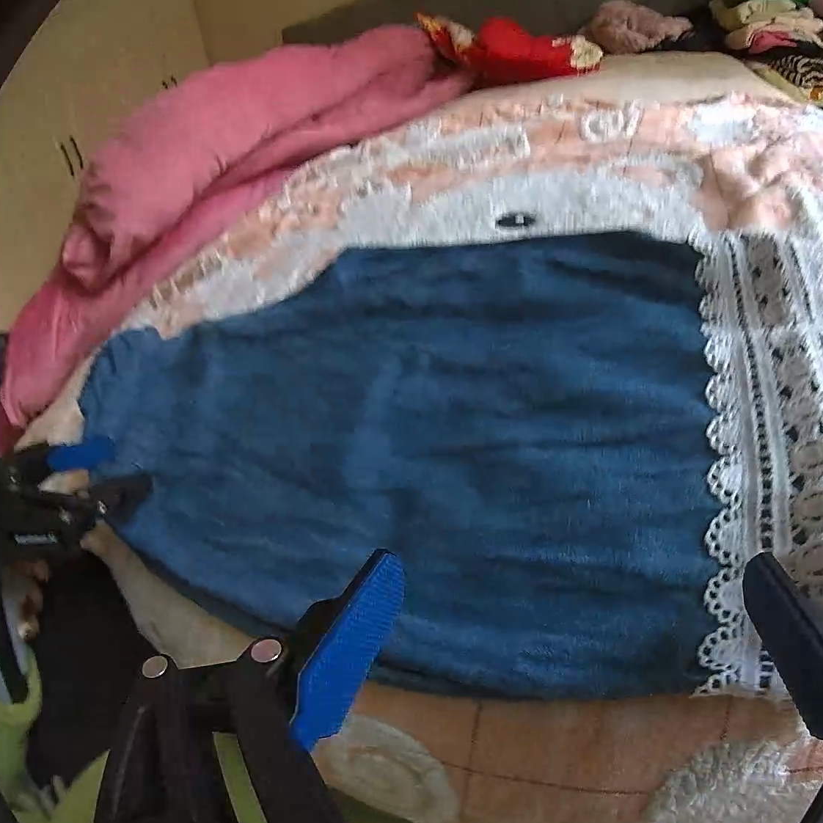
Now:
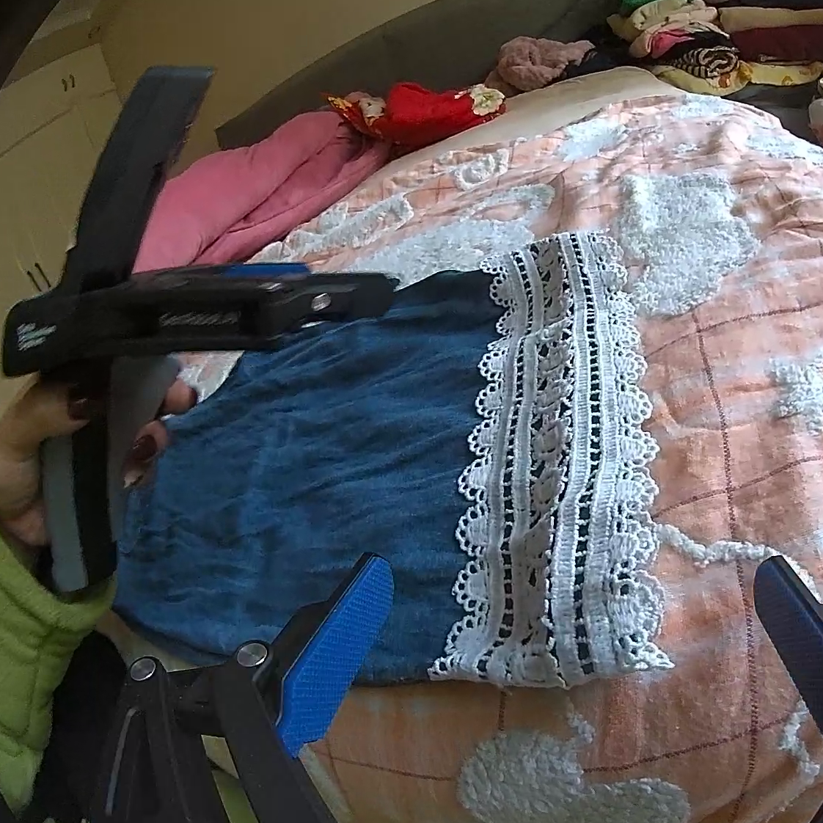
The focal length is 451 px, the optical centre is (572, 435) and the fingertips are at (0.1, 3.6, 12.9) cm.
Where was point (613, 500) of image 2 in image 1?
out of view
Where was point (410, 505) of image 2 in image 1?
[650, 496]
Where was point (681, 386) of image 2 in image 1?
out of view
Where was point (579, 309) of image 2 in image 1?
[804, 320]
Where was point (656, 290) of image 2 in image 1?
out of view
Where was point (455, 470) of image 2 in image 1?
[698, 465]
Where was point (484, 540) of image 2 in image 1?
[738, 548]
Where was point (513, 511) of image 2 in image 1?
[772, 522]
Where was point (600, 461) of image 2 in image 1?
out of view
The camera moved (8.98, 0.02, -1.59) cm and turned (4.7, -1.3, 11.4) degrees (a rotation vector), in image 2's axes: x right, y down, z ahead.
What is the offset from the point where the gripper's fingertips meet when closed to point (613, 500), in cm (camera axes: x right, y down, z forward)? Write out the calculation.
Same point in image 1: out of view, so can't triangulate
Depth ≈ 12.0 cm
Right of the camera = (x − centre x) × depth ÷ focal length = (613 − 572) × 12.0 ÷ 451 = 1.1 cm
Down from the camera = (y − centre y) × depth ÷ focal length = (500 − 435) × 12.0 ÷ 451 = 1.7 cm
From the fingertips = (right, down, depth) − fingertips = (1.1, 1.7, 12.0) − (0.1, 3.6, 12.9) = (1.0, -1.9, -0.9) cm
Is that point where the fingertips would close? no
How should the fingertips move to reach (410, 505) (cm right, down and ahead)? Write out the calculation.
Same point in image 1: (650, 496)
Lens distortion: small
Without the rotation = (650, 496) rotated by (-4.7, 1.3, -11.4) degrees = (676, 516)
Shift in x = 676 − 410 = 266 px
Pixels from centre = 676 − 572 = 104 px
Depth = (focal length × move right − pixels from centre × move ahead) ÷ shift = (451 × 8.98 − 104 × (-1.59)) ÷ 266 = (4049.98 − (-165.36)) ÷ 266 = 4215.34 ÷ 266 = 15.8 cm
Right of the camera ≈ -6.1 cm
Down from the camera ≈ 2.6 cm
From the fingertips = (right, down, depth) − fingertips = (-6.1, 2.6, 15.8) − (0.1, 3.6, 12.9) = (-6.2, -1.0, 2.9) cm
Is that point where the fingertips would close? no
